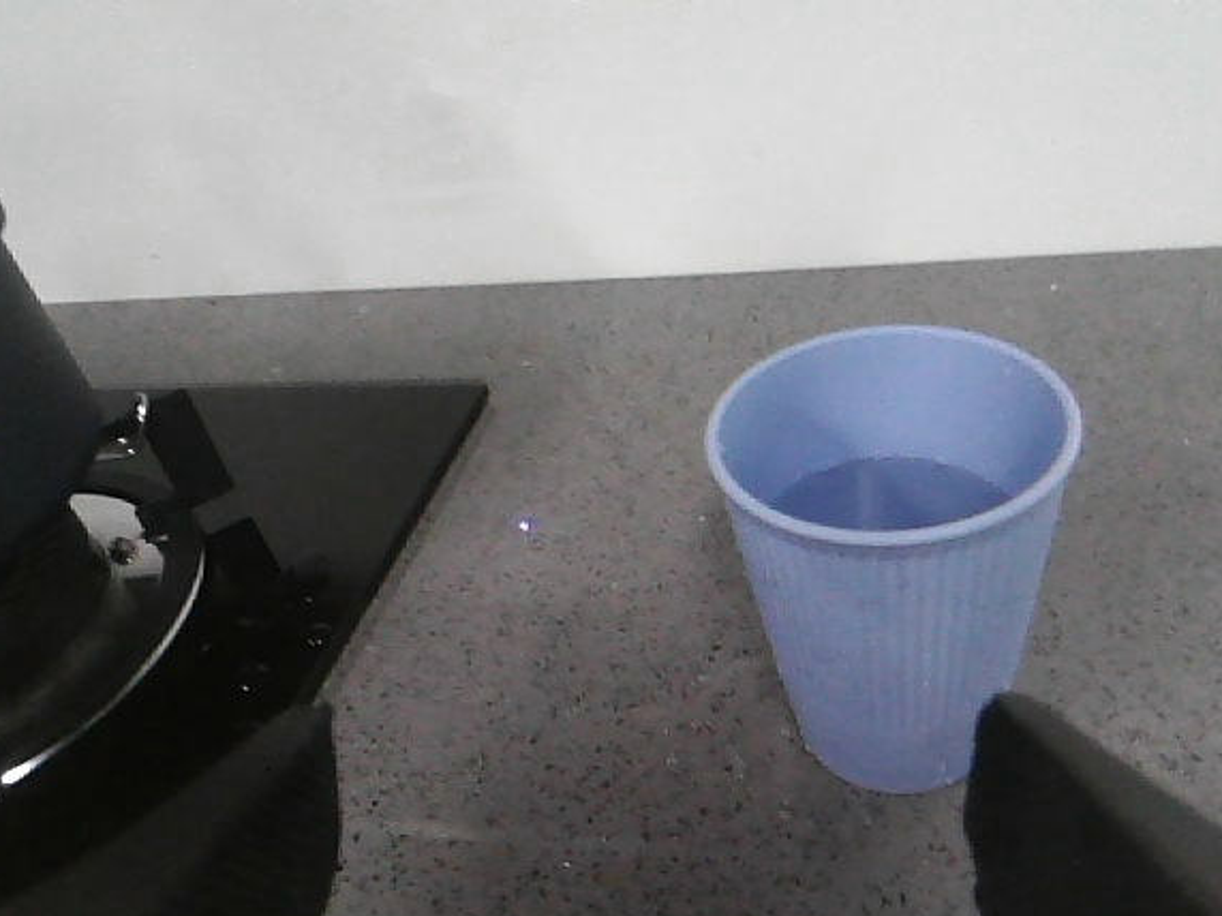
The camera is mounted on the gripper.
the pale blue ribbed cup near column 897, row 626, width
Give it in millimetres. approximately 73 mm
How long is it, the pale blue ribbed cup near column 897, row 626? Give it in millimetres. approximately 118 mm
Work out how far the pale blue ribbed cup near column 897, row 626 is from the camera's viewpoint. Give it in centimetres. approximately 22.7 cm
